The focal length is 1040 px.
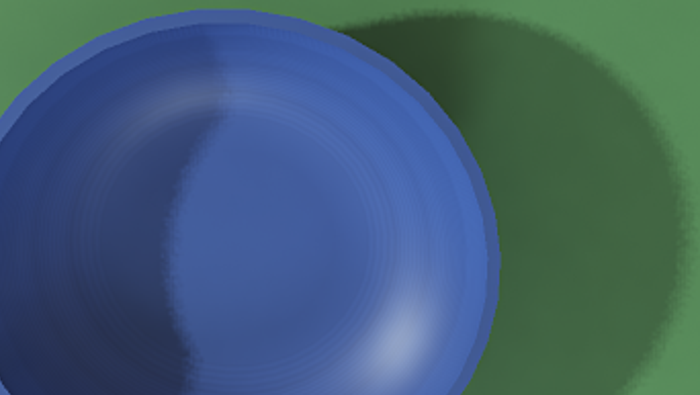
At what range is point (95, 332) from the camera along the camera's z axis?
0.862ft

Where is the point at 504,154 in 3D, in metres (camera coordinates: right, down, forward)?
(0.039, -0.011, 0.264)

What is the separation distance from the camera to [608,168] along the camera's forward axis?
0.267 meters

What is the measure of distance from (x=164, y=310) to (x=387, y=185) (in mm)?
66

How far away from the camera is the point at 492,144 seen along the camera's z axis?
0.263m

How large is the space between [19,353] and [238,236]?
2.35 inches

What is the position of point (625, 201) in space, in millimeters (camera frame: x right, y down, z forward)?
(71, 1, 270)

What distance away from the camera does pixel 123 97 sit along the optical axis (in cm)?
24.1

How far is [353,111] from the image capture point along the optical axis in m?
0.246

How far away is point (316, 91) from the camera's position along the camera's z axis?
0.245 m

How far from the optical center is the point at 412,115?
23.6cm

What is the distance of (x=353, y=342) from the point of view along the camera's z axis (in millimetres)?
270
